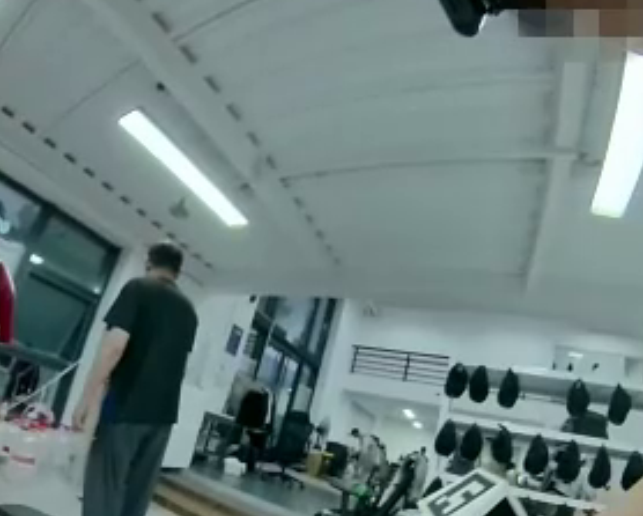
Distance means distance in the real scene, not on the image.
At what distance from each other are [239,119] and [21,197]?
2422mm

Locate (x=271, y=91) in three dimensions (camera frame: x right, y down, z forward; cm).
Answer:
(-28.6, -104.5, 221.1)

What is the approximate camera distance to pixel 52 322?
3.083m

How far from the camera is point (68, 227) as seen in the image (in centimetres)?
337.6

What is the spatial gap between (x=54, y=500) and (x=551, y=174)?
158.26 inches

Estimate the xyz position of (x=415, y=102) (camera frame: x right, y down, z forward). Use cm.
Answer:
(53.8, -91.0, 208.0)

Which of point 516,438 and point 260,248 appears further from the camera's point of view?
point 260,248

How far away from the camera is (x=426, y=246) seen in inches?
129.24

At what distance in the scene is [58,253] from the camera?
10.680ft

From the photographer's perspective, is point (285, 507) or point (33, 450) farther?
point (285, 507)

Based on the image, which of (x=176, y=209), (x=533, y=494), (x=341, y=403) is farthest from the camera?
(x=341, y=403)

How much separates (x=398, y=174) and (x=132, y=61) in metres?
1.918

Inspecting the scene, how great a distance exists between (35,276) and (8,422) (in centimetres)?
150.5

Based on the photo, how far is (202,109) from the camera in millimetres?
2198

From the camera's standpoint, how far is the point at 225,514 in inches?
100.15

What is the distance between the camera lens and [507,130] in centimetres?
205.0

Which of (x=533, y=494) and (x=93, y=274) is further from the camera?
(x=93, y=274)

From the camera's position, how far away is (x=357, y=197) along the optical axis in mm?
2947

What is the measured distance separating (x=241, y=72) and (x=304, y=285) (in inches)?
99.50

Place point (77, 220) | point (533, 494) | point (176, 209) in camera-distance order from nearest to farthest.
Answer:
point (533, 494) < point (176, 209) < point (77, 220)

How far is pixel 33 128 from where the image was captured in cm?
266.3

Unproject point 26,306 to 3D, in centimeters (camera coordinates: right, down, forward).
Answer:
(-295.2, 29.5, 285.5)

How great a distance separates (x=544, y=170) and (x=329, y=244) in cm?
202.6
